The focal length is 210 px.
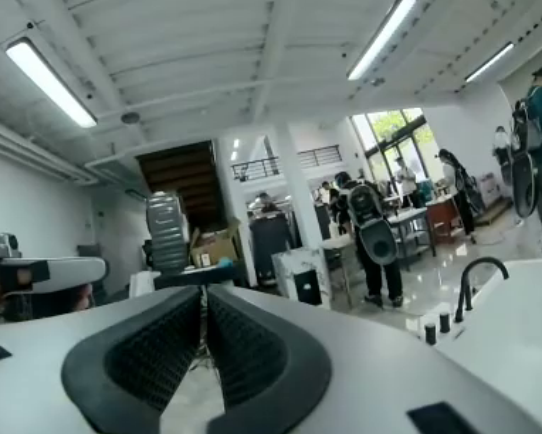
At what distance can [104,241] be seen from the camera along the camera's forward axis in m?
3.558

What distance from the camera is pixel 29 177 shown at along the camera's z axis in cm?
162.0

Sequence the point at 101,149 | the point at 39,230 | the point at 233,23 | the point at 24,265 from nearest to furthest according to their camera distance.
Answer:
the point at 24,265
the point at 233,23
the point at 39,230
the point at 101,149

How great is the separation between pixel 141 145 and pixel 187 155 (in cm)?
89.3

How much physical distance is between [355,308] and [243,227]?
5.739ft

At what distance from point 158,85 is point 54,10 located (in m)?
1.334

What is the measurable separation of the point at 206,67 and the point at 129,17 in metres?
0.966

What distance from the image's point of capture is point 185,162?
3.358 meters

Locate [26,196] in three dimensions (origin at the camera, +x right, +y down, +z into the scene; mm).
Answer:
(-2977, -110, 1577)

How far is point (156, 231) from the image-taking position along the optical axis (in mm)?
2795

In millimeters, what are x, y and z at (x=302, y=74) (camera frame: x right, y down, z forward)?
(504, -1789, 2471)

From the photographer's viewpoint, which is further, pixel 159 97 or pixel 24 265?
pixel 159 97

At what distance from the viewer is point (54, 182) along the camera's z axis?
2.175 m

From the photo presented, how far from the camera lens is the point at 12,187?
4.349ft

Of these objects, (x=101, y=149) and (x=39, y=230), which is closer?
(x=39, y=230)

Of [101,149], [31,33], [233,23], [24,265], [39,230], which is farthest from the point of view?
[101,149]

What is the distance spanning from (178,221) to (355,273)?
2.591 meters

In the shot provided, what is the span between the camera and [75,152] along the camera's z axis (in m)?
2.240

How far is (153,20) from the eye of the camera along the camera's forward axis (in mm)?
1071

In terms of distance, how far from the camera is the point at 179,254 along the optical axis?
9.321 ft

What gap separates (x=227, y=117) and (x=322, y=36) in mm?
1644

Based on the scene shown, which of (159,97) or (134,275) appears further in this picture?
(134,275)

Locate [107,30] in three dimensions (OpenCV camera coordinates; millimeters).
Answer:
(-1183, -1439, 943)
